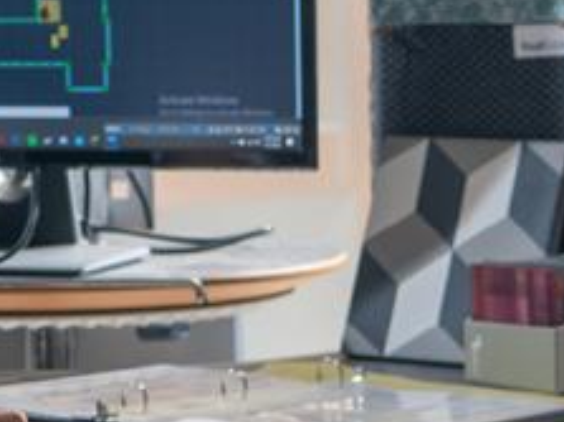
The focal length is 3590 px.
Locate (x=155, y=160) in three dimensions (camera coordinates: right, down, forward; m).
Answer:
(-0.10, -0.04, 2.93)

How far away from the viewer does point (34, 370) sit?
2.73m

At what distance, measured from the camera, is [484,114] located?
8.52ft

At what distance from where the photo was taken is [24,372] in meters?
2.51

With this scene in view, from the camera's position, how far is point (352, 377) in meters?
2.44

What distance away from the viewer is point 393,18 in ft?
8.70

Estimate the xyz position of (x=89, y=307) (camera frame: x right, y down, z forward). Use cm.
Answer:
(-15, 8, 285)

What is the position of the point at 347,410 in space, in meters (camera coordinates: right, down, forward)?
(0.04, 0.13, 2.29)

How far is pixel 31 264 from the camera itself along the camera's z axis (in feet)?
9.54

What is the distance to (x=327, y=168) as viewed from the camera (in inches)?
165

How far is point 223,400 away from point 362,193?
1537 millimetres

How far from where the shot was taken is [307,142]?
2881mm

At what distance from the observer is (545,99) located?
2565 millimetres

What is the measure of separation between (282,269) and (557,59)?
18.5 inches

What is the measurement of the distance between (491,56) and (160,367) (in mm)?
339
